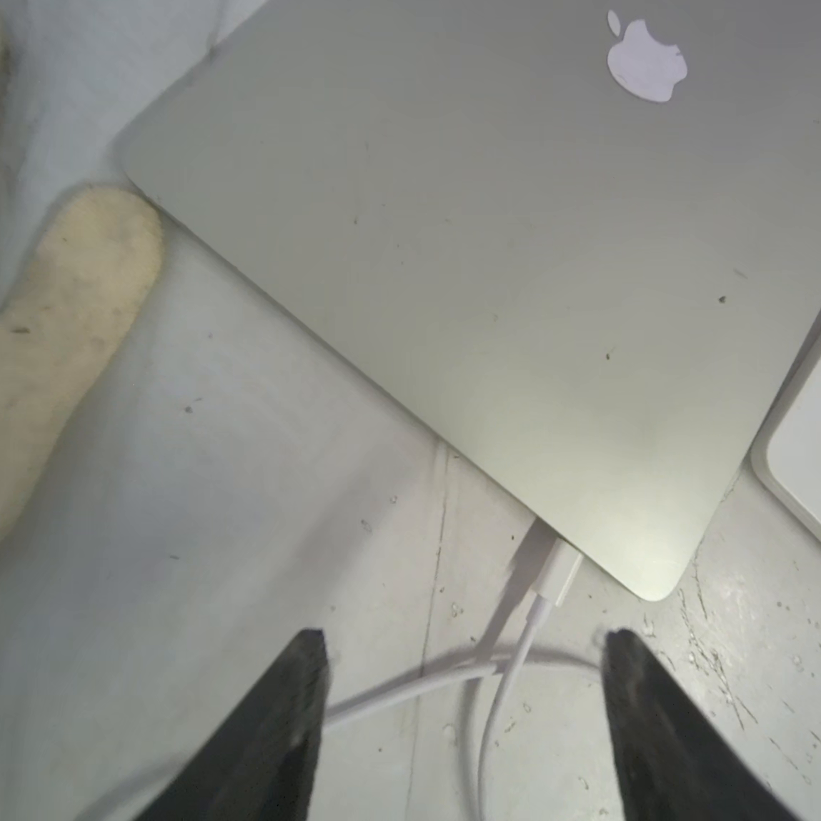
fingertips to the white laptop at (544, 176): 15 cm
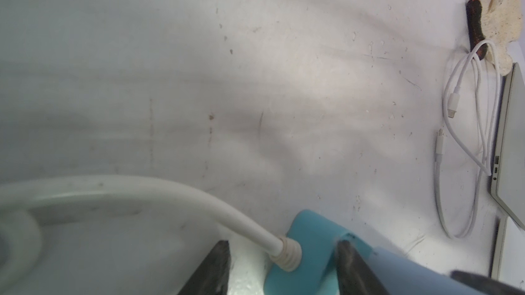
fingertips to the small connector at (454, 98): 24 cm
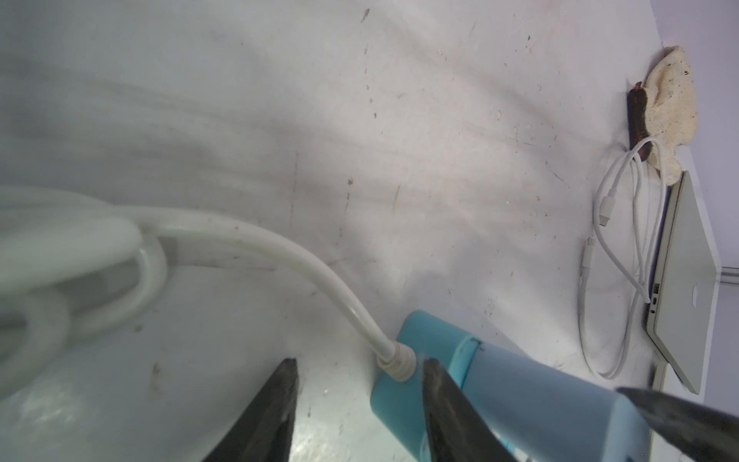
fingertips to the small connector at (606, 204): 27 cm
